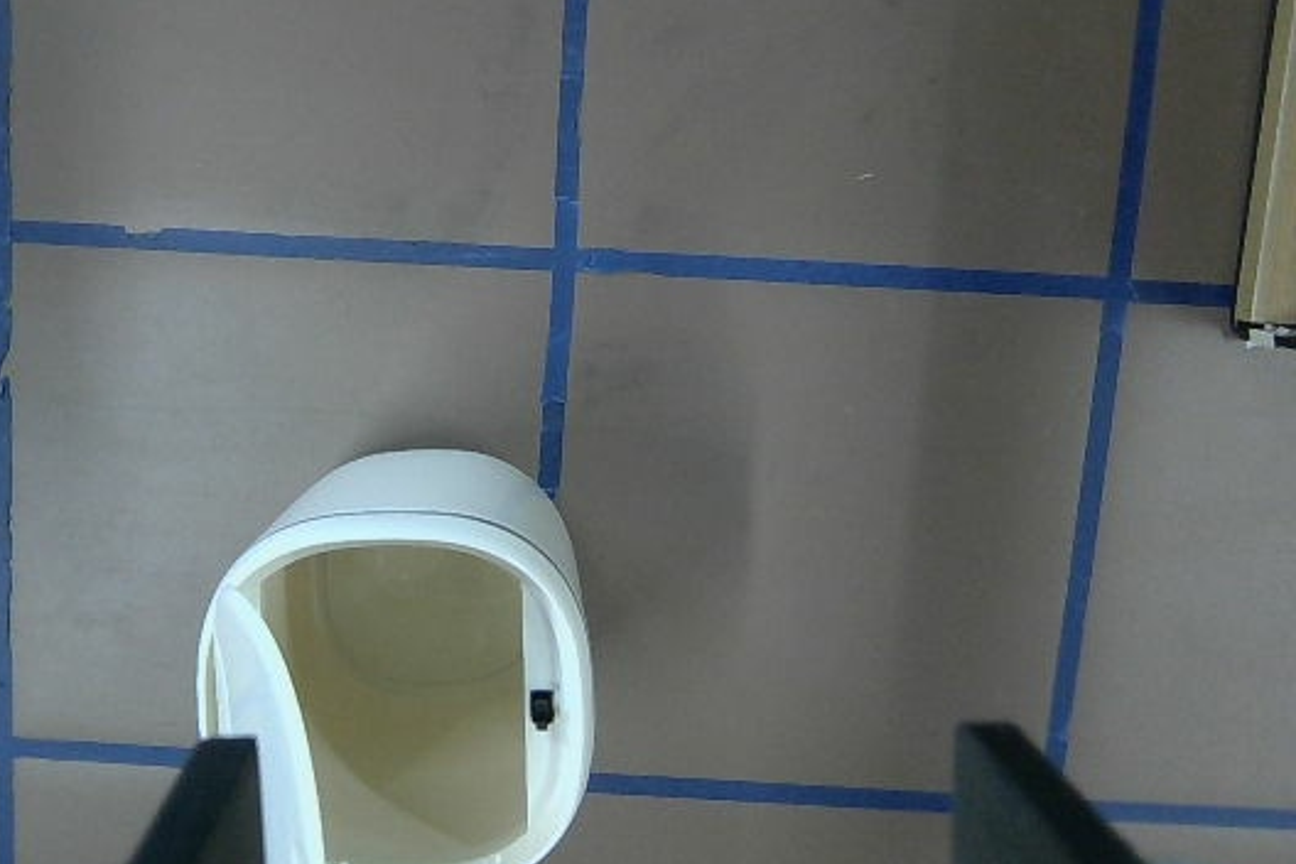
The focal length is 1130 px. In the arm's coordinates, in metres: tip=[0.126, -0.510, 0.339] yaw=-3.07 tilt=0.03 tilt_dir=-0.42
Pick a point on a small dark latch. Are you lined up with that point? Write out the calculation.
Small dark latch: at (541, 700)
Where the gripper would land: (569, 418)
Gap right in the picture: about -0.012 m
Gap up in the picture: about -0.073 m
Picture right, in the arm's axes = (cos(yaw), sin(yaw)) = (cos(-3.07), sin(-3.07)) = (-0.997, -0.072)
Picture up, in the arm's axes = (-sin(yaw), cos(yaw)) = (0.072, -0.997)
Move = gap right * picture right + gap up * picture up = -0.012 * (-0.997, -0.072) + (-0.073) * (0.072, -0.997) = (0.007, 0.074) m
New position = tip + move = (0.126, -0.510) + (0.007, 0.074) = (0.133, -0.436) m
Length of the move = sqrt(0.007^2 + 0.074^2) = 0.074 m
Lined up (within 0.02 m)? 0.074 >= 0.02, so no
